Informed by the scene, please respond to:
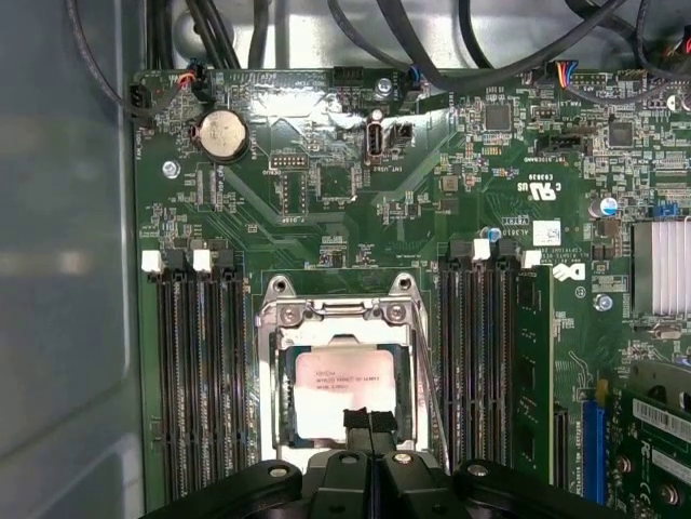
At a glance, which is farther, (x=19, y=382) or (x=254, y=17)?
(x=254, y=17)

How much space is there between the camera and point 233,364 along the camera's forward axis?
19.0 centimetres

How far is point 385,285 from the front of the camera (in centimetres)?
19.4

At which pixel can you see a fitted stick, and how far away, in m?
(531, 368), 0.176 m

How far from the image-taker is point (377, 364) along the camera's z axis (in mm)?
187

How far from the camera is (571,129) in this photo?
19.4 centimetres

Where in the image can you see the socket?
(284, 323)

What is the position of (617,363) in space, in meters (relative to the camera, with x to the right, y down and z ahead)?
(0.128, 0.047, 0.199)

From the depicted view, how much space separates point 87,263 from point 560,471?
0.715ft

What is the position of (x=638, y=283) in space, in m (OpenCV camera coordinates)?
(0.135, 0.009, 0.194)

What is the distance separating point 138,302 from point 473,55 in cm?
19.1

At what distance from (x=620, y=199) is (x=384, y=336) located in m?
0.128

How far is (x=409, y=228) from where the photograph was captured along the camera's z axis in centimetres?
19.4

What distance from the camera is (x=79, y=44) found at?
0.147m

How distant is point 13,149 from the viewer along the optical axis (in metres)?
0.121

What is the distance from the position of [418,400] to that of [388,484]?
9.4 cm

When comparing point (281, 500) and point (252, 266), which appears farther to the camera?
point (252, 266)

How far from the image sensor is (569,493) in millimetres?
97

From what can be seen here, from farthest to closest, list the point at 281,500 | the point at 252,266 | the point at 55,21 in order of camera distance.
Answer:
the point at 252,266 > the point at 55,21 > the point at 281,500

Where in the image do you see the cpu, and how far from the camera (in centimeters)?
(344, 384), 18.6 centimeters
